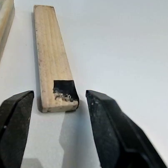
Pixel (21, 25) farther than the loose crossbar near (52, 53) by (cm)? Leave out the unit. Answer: 2.8
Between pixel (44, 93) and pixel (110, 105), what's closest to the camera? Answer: pixel (110, 105)
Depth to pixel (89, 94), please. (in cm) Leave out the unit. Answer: 9.5
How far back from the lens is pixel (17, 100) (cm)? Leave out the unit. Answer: 6.9
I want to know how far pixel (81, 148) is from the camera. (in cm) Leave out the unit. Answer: 8.9
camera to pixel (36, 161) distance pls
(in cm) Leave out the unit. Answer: 7.8
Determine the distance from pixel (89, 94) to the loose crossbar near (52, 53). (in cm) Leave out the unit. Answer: 5.6
